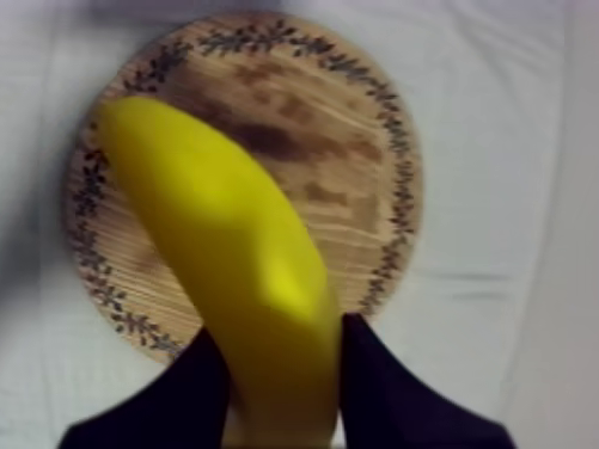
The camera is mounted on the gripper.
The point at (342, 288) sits 41.0 cm from the camera.
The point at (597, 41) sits 44.2 cm from the camera.
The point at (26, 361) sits 32.3 cm from the camera.
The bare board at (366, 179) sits 40.0 cm from the camera.
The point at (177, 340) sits 36.0 cm from the camera.
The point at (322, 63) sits 35.9 cm from the camera.
